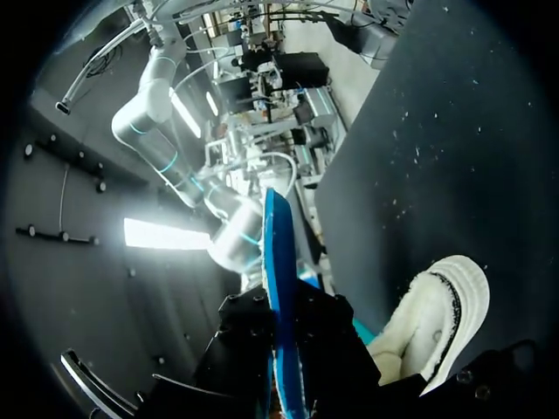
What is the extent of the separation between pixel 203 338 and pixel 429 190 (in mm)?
4432

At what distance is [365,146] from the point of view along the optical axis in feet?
0.770

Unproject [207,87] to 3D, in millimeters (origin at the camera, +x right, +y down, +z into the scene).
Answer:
(-2324, -3825, 4268)

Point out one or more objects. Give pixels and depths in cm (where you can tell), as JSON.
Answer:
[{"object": "insole", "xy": [278, 289], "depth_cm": 8.4}, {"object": "shoe", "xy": [437, 319]}]

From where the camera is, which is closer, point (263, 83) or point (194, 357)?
point (263, 83)

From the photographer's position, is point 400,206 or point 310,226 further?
point 310,226

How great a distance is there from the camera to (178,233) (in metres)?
2.420

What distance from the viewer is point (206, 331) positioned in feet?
10.759

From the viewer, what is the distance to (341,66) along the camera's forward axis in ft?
4.181

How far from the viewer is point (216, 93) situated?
14.883ft

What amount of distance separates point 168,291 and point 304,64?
380.9 cm

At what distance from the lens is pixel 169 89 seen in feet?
1.199

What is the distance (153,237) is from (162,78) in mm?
2049

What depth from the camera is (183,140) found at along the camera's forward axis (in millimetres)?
3899

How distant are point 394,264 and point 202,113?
5625mm

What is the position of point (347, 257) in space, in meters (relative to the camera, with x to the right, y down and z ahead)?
(0.157, 0.107, 0.435)

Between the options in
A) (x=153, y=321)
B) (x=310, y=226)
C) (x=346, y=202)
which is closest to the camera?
(x=346, y=202)

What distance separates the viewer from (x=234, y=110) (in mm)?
1977
